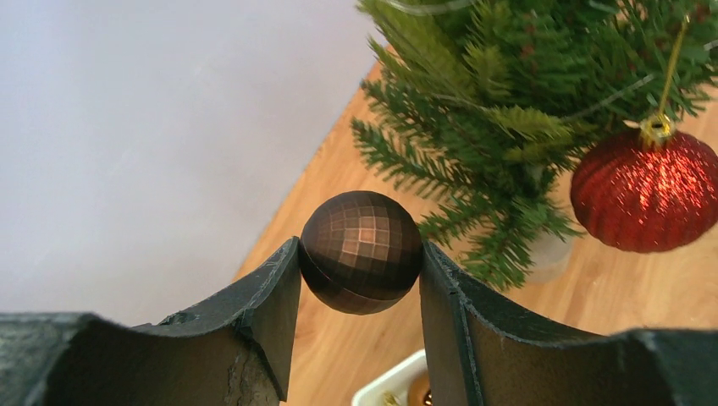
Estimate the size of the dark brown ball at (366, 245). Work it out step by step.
Real span ~ 4.5 cm
Endpoints: (317, 295), (403, 209)
Apparent span = sqrt((403 - 317)**2 + (295 - 209)**2) = 122 px
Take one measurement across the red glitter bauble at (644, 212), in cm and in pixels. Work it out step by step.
Real span ~ 4.5 cm
Endpoints: (644, 146), (644, 252)
Apparent span = 252 - 146 = 106 px
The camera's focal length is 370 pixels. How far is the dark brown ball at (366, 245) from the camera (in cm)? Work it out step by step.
Depth = focal length * real span / apparent span = 370 * 4.5 / 122 = 13.6 cm
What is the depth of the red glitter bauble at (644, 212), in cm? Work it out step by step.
Depth = focal length * real span / apparent span = 370 * 4.5 / 106 = 15.7 cm
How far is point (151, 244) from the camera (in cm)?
45.0
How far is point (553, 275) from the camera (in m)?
0.389
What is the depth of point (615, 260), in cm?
38.3
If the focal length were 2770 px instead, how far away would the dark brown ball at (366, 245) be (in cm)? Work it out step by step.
Depth = focal length * real span / apparent span = 2770 * 4.5 / 122 = 102.2 cm
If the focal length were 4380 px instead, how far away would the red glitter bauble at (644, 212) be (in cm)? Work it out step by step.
Depth = focal length * real span / apparent span = 4380 * 4.5 / 106 = 185.9 cm
